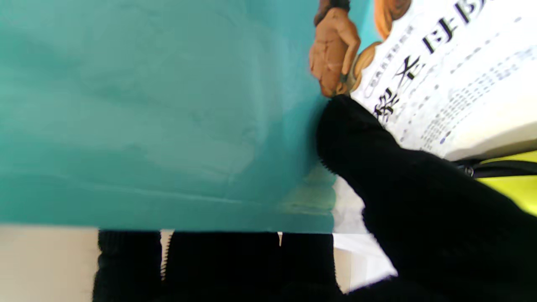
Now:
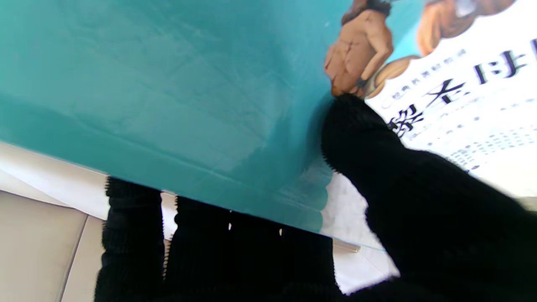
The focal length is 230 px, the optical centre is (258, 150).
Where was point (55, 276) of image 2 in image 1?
[91, 262]
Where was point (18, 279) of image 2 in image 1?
[57, 268]
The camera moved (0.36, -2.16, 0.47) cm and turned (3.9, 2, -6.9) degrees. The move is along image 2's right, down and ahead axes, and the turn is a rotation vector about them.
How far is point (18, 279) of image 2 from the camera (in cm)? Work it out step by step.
Same point in image 1: (57, 268)
Lens distortion: too large to triangulate
Estimated depth ≈ 33.4 cm
